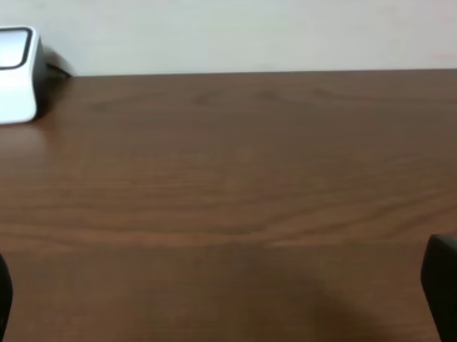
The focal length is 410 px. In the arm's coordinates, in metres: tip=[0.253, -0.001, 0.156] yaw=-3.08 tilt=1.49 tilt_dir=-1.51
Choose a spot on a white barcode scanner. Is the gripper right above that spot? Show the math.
White barcode scanner: at (1, 73)
Going straight down, the gripper lands: below the picture
Offset right in the picture ≈ -0.239 m
Offset up in the picture ≈ 0.370 m
Picture right, in the arm's axes = (cos(yaw), sin(yaw)) = (cos(-3.08), sin(-3.08)) = (-0.998, -0.062)
Picture up, in the arm's axes = (-sin(yaw), cos(yaw)) = (0.062, -0.998)
Move = offset right × picture right + offset up × picture up = -0.239 × (-0.998, -0.062) + 0.370 × (0.062, -0.998) = (0.261, -0.354) m
New position = tip + move = (0.253, -0.001) + (0.261, -0.354) = (0.514, -0.355) m
Length of the move = √(0.261² + (-0.354)²) = 0.440 m
Lined up (within 0.02 m)? 0.440 ≥ 0.02, so no
